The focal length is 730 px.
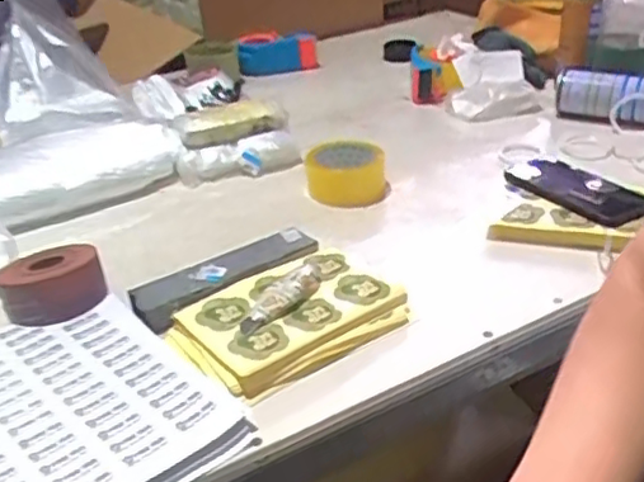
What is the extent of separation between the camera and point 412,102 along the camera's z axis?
3.871ft

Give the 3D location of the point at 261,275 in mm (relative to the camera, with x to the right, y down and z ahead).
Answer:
(-62, 35, 741)

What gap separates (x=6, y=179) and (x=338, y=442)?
1.910 feet

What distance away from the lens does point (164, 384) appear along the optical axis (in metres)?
0.621

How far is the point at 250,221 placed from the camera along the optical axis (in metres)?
0.947

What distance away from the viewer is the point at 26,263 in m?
0.740

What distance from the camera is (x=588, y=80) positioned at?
1.079 m

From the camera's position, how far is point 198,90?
1.099 meters

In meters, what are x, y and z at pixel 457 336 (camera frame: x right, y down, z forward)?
(0.126, 0.089, 0.679)

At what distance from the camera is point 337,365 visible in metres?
0.657

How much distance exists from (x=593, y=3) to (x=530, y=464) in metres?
0.913

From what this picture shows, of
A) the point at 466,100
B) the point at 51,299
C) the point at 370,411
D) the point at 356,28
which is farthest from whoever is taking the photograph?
the point at 356,28

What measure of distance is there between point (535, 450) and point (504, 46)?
3.111 feet

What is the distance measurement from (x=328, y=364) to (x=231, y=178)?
40.1 cm

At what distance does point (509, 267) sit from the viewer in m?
0.781

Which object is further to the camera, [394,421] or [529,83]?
[529,83]

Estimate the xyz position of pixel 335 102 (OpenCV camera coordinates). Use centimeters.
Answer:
(2.3, -22.9, 120.3)

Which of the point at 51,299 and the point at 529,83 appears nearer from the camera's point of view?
the point at 51,299

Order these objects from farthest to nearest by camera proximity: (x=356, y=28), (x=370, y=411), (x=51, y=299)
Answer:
(x=356, y=28) > (x=51, y=299) > (x=370, y=411)

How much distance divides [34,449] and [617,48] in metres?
1.003

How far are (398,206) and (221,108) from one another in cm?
31.6

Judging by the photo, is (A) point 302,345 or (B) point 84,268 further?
(B) point 84,268

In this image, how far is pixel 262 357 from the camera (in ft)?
2.077
